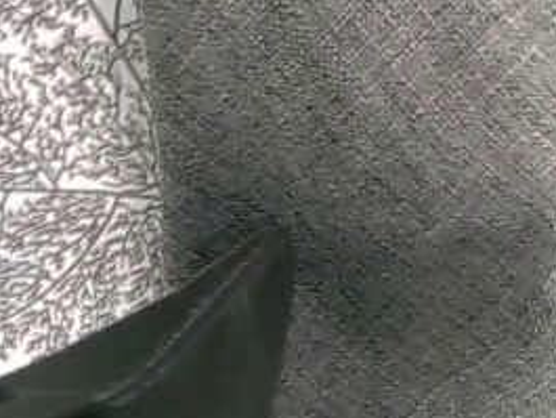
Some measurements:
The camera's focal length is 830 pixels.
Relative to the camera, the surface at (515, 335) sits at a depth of 16.0 cm.
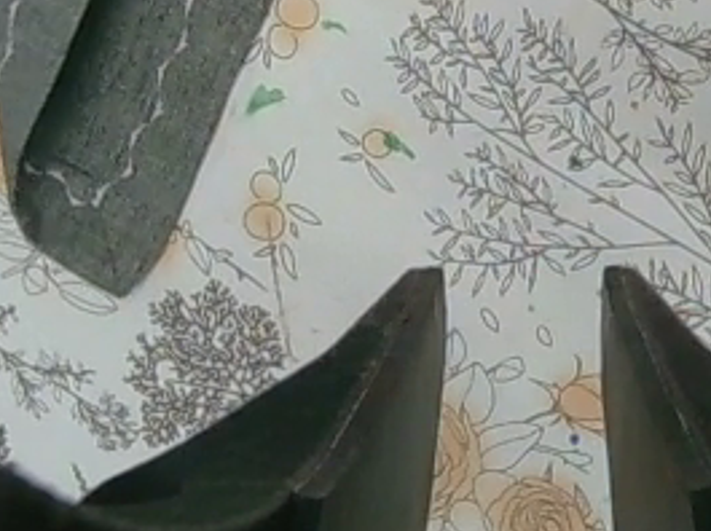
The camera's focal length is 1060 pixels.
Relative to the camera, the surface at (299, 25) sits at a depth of 29.2 cm.
